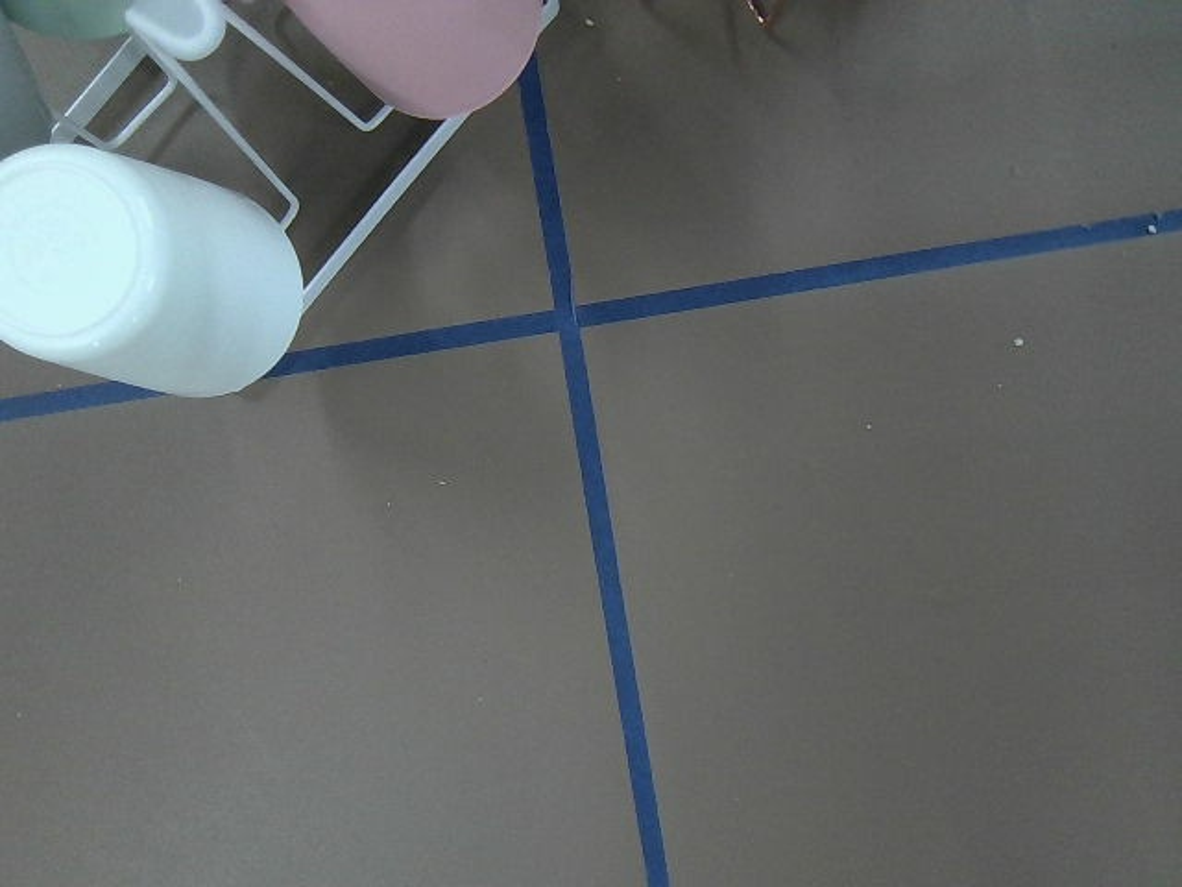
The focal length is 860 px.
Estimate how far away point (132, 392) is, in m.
0.380
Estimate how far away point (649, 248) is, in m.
0.378
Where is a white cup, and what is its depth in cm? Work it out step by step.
Position in the image: (144, 276)
Endpoints: (112, 377), (169, 170)
Size in the image = sqrt((169 - 112)^2 + (377 - 170)^2) = 215 px
Actual size ≈ 6.0 cm
Distance from the camera = focal length * actual size / size in the image = 860 * 6.0 / 215 = 24.0 cm
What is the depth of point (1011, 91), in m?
0.374
